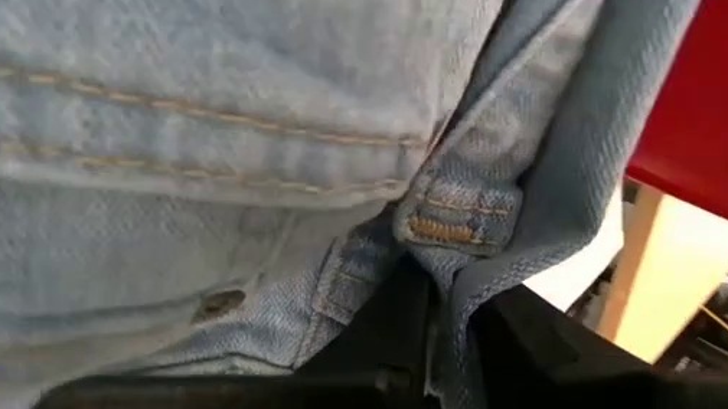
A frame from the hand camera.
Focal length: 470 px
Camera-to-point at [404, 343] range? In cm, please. 6.6
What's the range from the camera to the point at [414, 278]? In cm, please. 9.2
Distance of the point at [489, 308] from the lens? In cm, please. 8.2
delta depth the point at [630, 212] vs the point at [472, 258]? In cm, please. 39.3
